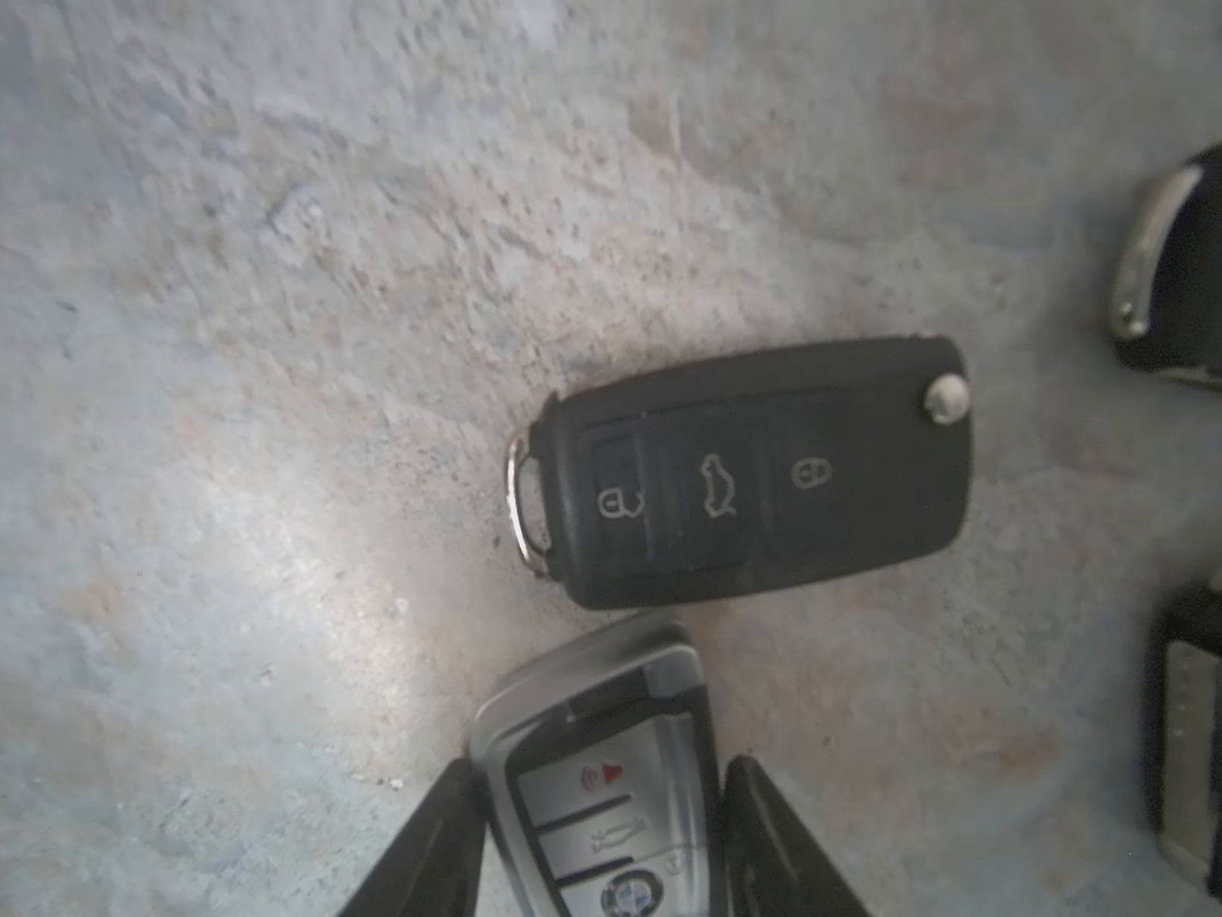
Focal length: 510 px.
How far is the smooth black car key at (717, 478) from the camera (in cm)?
8.2
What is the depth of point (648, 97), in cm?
8.2
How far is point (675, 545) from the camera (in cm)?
7.8
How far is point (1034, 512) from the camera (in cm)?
10.1
